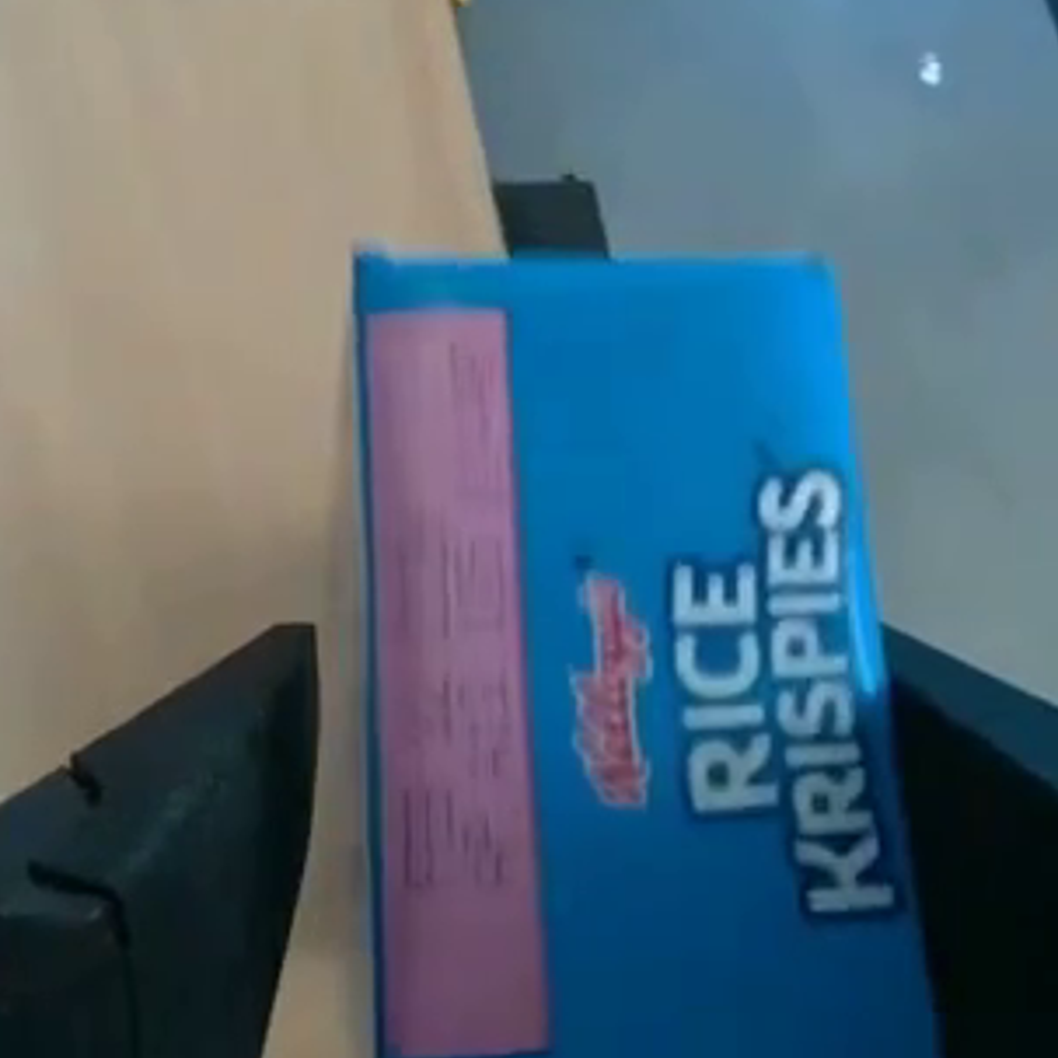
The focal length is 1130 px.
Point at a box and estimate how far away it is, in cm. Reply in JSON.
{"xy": [616, 644], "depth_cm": 8.6}
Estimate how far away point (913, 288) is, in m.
1.493
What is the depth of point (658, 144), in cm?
146.8
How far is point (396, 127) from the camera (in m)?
0.233
